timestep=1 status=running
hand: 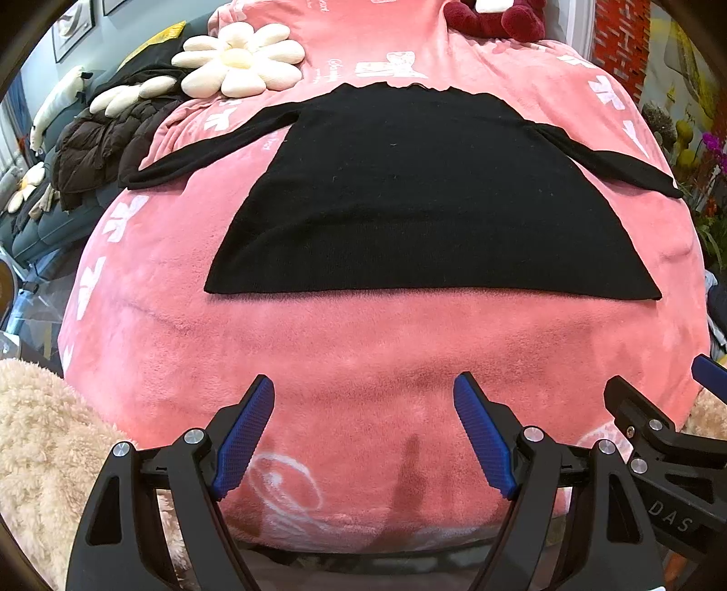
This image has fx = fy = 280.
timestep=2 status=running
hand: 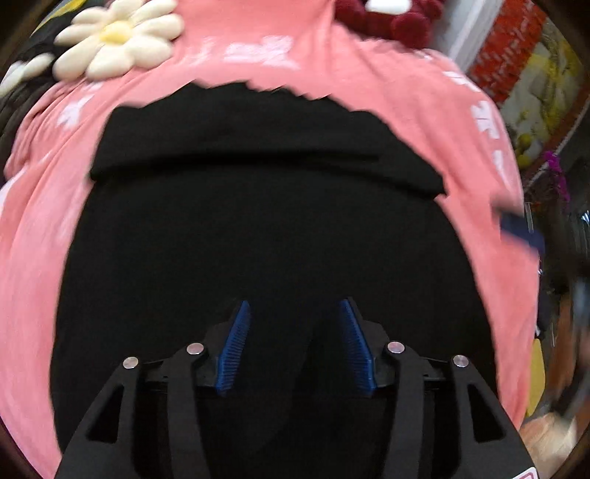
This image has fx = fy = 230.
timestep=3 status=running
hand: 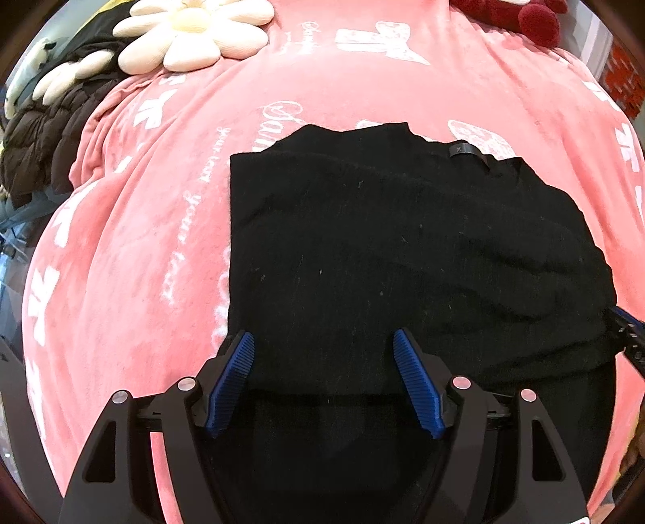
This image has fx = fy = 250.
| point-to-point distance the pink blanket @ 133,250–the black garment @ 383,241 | 21.1 cm. |
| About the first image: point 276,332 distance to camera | 18.2 cm. |
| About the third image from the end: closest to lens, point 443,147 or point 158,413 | Point 158,413. |
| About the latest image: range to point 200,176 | 20.1 cm. |
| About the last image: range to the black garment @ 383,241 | 14.1 cm. |
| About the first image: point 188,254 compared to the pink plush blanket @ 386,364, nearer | The pink plush blanket @ 386,364. |
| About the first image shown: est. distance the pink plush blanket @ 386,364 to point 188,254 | 21.5 cm. |
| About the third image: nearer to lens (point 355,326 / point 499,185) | Point 355,326. |
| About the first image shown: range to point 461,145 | 27.1 cm. |
